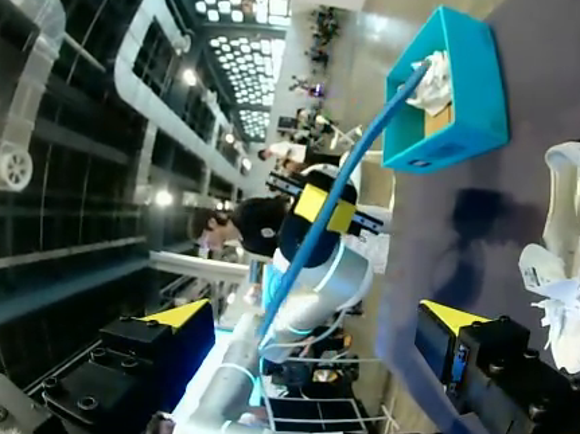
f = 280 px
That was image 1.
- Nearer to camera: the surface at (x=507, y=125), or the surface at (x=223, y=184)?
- The surface at (x=507, y=125).
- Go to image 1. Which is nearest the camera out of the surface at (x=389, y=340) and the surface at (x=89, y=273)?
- The surface at (x=389, y=340).
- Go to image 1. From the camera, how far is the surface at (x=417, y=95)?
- Approx. 0.63 metres.
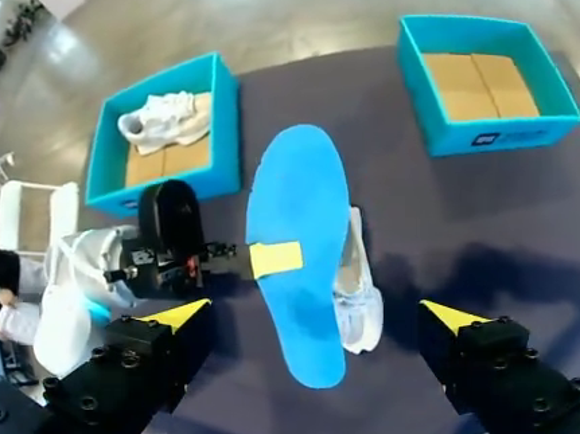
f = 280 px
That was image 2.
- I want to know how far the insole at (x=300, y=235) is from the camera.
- Approx. 0.23 metres.
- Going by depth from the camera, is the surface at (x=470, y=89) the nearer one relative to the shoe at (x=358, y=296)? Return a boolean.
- False
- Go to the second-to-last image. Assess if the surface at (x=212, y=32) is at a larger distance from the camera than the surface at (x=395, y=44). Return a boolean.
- True
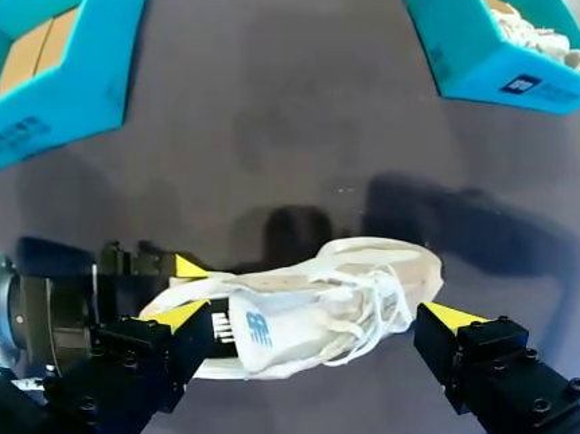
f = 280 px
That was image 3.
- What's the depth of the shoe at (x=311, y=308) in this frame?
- Approx. 0.20 metres.
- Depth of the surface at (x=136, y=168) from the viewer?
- Approx. 0.29 metres.
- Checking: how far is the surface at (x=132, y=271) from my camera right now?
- Approx. 0.22 metres.
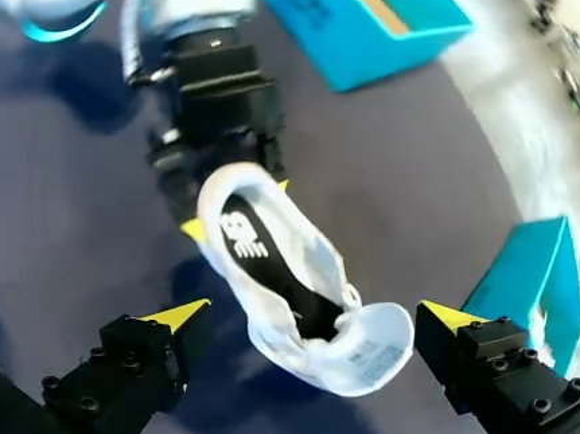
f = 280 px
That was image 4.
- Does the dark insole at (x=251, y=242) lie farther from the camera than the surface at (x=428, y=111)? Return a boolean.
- False
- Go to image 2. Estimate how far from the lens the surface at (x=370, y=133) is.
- Approx. 0.57 metres.
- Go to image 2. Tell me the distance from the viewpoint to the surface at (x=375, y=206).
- Approx. 0.54 metres.
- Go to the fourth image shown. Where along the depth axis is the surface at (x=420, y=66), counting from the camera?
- Approx. 0.47 metres.
